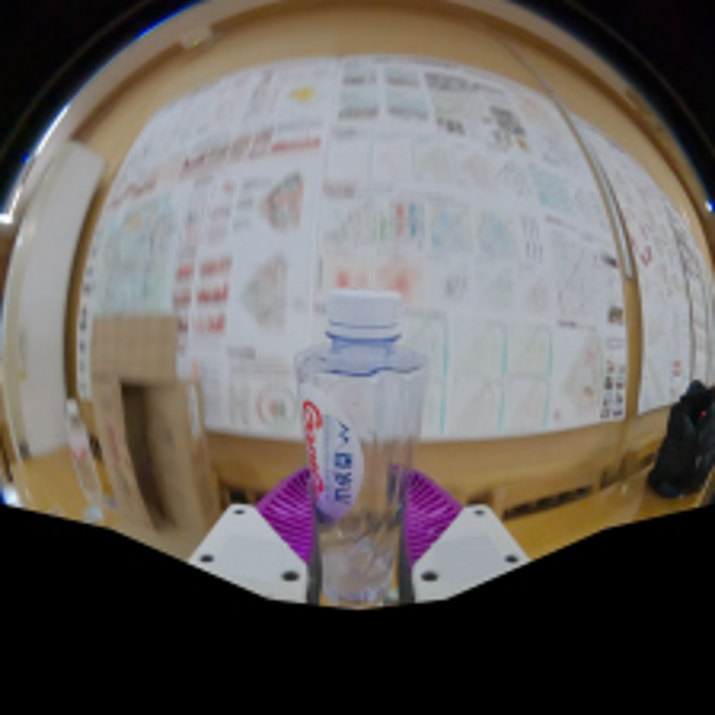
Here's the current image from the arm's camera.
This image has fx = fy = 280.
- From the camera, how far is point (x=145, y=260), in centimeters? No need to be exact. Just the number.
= 53
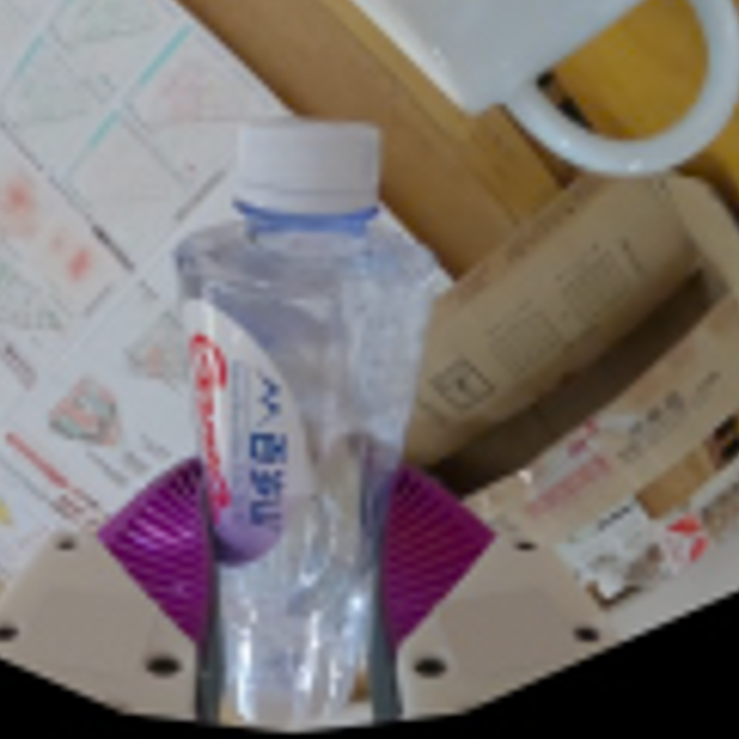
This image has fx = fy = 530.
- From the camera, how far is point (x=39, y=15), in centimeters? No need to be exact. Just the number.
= 36
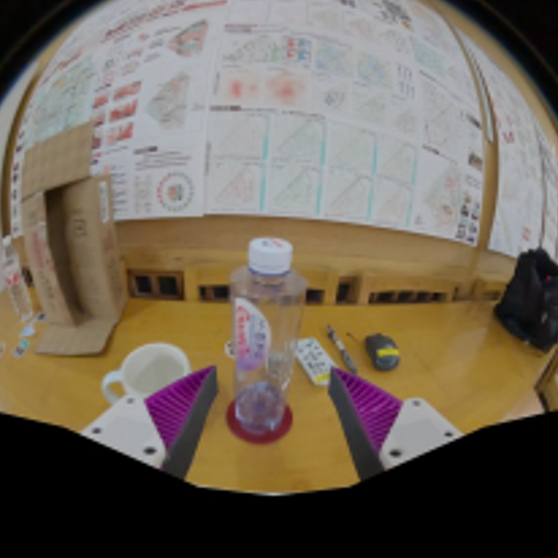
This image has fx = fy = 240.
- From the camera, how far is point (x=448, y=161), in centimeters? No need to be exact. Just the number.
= 46
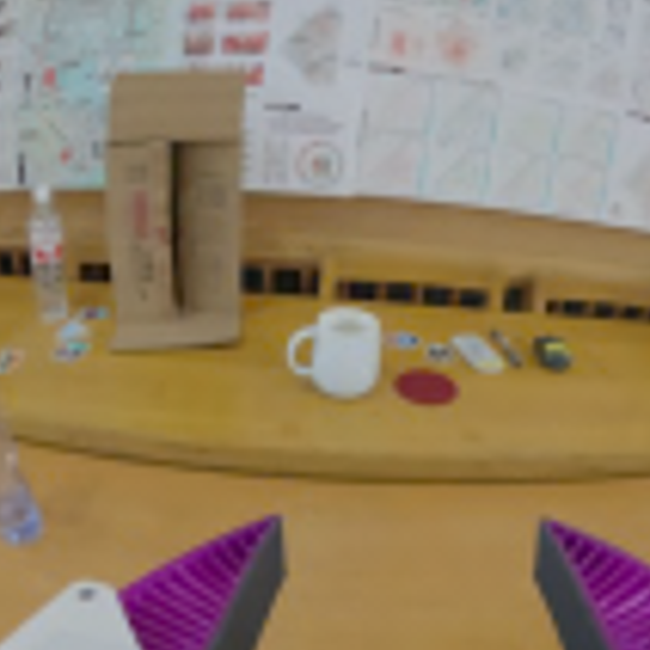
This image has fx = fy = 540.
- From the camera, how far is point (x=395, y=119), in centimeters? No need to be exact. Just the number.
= 91
